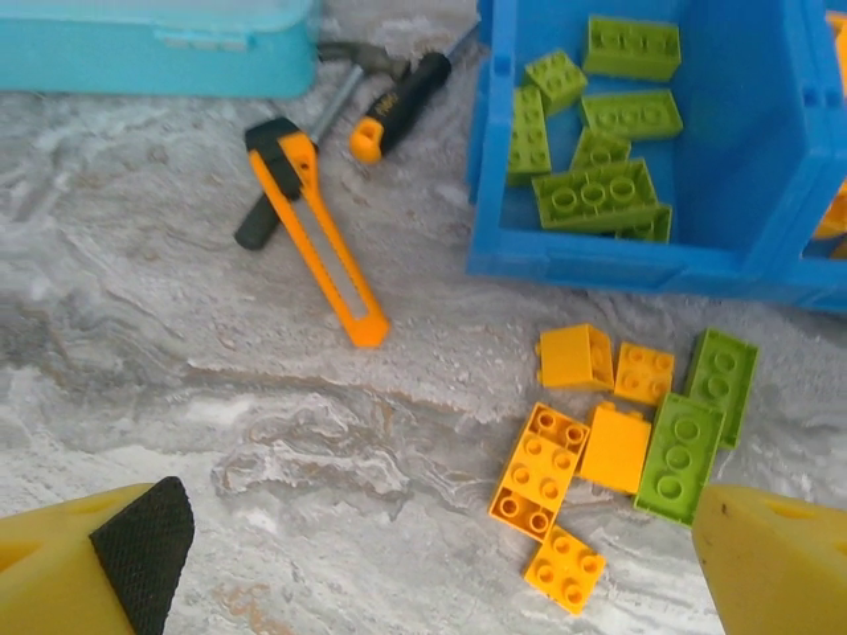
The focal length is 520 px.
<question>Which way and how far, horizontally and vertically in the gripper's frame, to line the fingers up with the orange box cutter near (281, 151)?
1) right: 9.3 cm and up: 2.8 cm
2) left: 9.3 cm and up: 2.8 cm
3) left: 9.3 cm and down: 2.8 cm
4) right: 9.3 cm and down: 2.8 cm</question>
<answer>2) left: 9.3 cm and up: 2.8 cm</answer>
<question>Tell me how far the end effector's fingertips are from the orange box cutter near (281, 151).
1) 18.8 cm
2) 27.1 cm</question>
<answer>2) 27.1 cm</answer>
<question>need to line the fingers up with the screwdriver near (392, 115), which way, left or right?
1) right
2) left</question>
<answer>2) left</answer>
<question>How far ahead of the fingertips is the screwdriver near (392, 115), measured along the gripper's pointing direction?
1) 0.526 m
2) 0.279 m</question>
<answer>2) 0.279 m</answer>
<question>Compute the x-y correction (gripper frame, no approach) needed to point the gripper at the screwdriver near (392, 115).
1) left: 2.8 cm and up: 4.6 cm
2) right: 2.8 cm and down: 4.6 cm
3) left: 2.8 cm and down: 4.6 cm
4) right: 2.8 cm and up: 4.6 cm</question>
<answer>1) left: 2.8 cm and up: 4.6 cm</answer>
